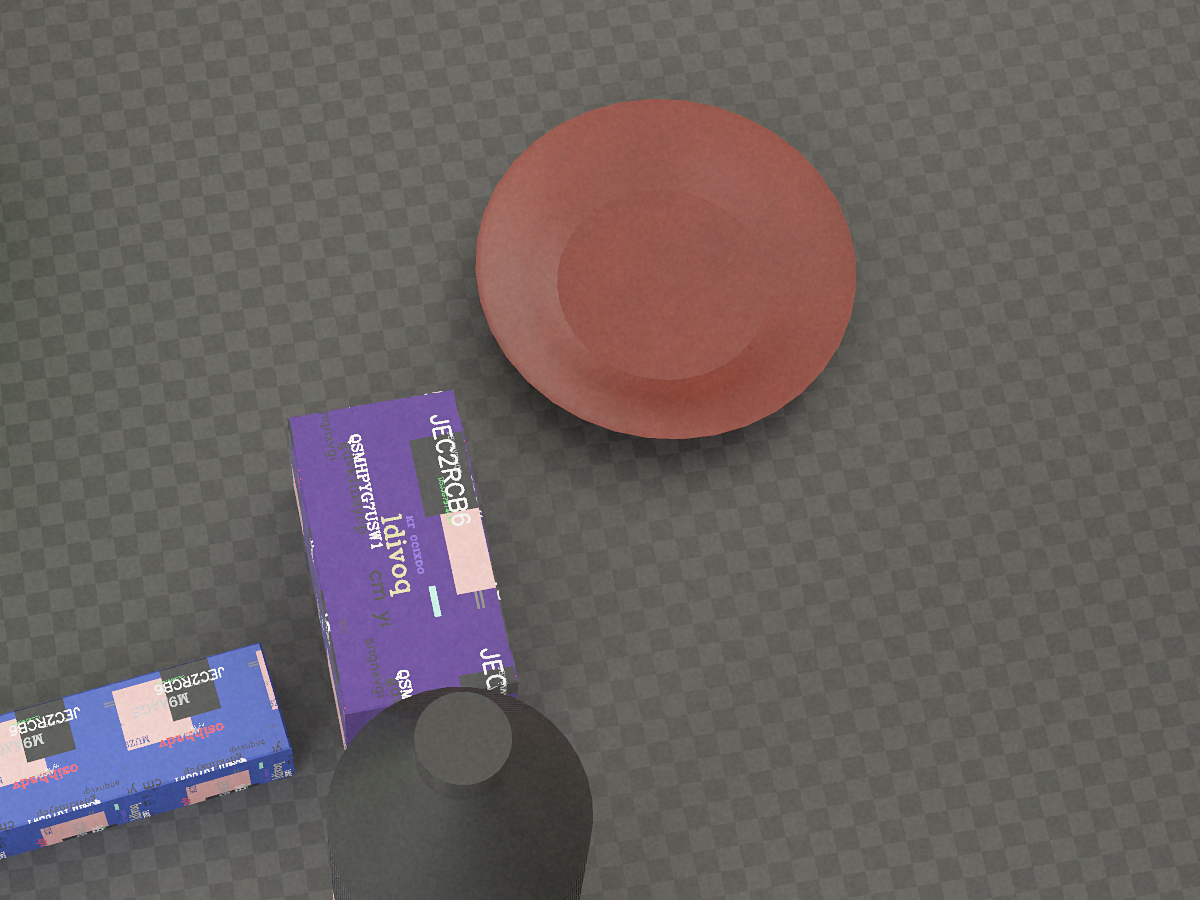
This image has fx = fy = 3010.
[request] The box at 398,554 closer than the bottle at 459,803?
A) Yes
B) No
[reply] B
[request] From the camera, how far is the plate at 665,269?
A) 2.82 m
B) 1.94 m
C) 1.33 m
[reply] C
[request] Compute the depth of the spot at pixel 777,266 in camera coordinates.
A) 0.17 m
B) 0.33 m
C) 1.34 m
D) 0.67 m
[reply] C
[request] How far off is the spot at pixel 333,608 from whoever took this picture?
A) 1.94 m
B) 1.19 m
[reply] B
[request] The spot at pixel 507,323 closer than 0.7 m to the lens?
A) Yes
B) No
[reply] B
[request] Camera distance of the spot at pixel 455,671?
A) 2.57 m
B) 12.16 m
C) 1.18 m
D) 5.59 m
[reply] C
